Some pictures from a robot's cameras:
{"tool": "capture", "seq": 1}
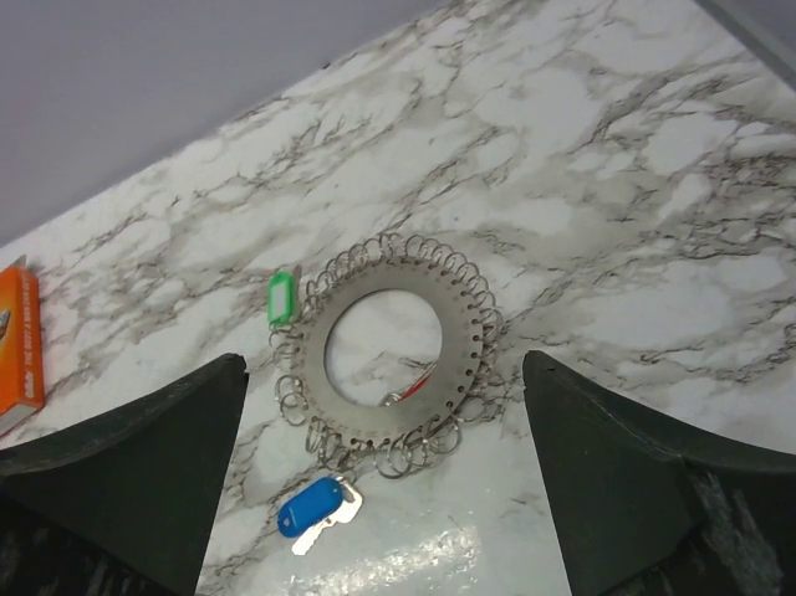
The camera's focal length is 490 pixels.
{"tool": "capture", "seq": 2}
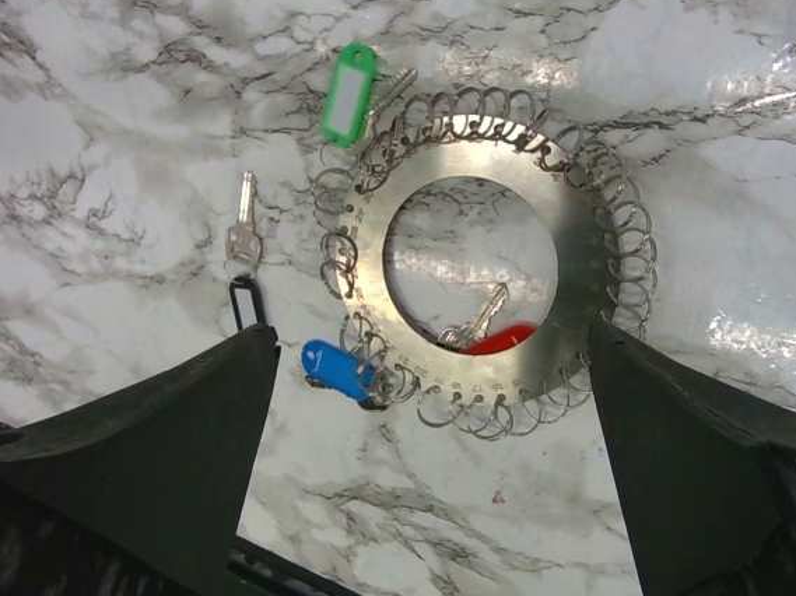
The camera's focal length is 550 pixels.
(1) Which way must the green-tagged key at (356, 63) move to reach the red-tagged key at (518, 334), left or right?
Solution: right
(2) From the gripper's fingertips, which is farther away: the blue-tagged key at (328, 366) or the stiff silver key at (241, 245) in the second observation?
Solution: stiff silver key
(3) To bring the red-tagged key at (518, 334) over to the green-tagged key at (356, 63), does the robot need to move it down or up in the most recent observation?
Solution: up
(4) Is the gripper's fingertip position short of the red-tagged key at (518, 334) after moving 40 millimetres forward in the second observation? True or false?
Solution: True.
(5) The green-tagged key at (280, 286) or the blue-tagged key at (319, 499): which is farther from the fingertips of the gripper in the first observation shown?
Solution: green-tagged key
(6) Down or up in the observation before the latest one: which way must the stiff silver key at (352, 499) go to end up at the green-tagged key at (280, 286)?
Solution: up
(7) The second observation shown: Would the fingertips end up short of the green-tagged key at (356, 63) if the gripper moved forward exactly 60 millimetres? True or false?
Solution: True.
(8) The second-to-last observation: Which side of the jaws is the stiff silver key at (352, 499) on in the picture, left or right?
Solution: left
